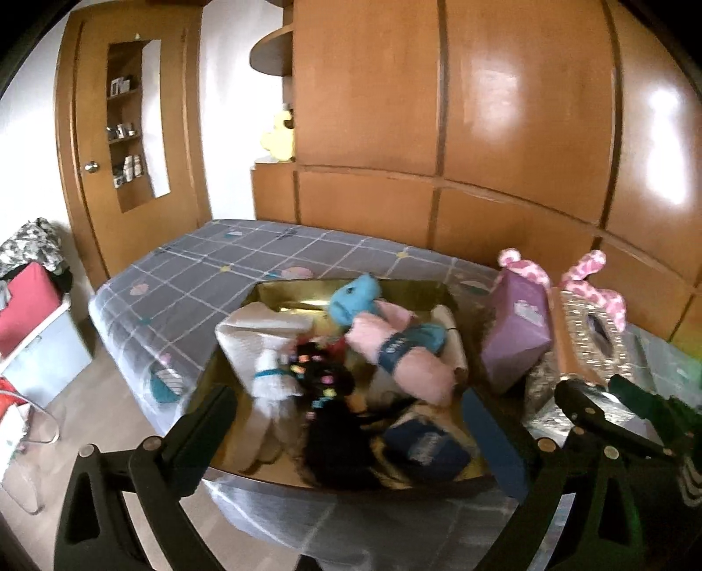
Need depth of the surface at (438, 204) from the camera. I need it in metres. -> Around 0.546m.
What's the z-distance of the surface at (442, 407) from the camera (metres)? -> Around 0.221m.
Which one's nearer, the surface at (377, 507) or the surface at (550, 468)? -> The surface at (550, 468).
